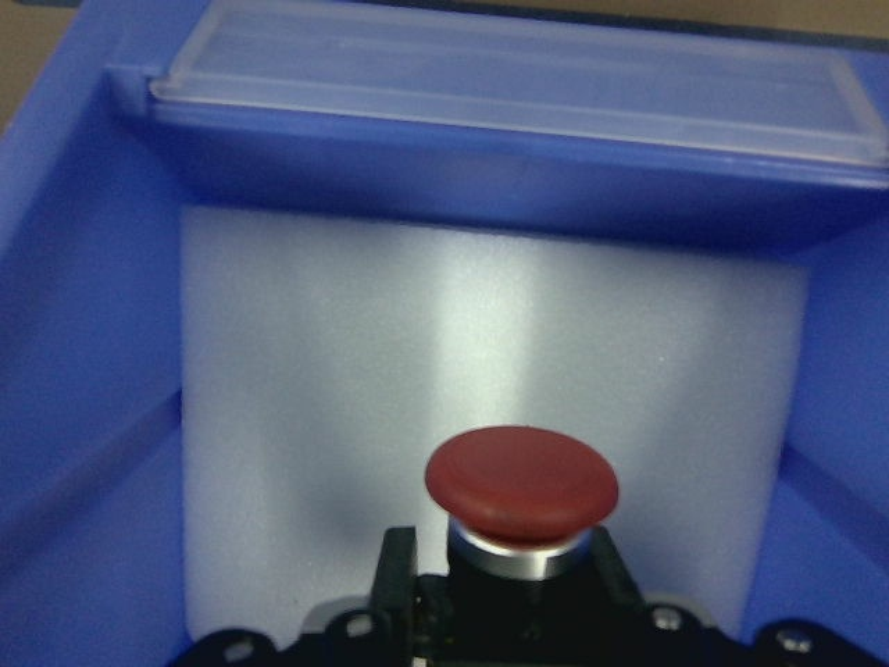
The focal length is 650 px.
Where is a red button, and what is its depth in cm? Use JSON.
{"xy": [522, 485], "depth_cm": 13.5}
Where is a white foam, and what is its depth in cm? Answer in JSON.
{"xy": [350, 343], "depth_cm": 18.2}
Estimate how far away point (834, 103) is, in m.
0.142
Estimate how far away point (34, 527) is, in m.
0.124
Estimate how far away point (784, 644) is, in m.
0.102
